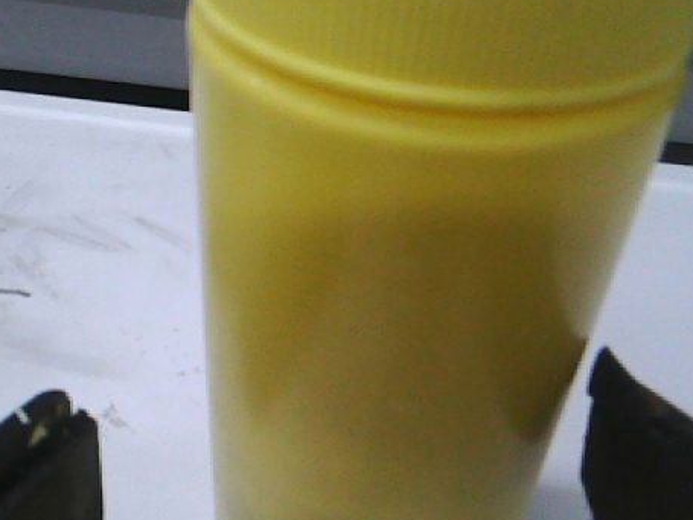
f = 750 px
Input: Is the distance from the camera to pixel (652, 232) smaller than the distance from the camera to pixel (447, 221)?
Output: Nope.
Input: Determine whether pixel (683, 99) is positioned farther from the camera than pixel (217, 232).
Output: Yep.
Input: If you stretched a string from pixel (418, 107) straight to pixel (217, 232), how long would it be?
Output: Roughly 3.9cm.
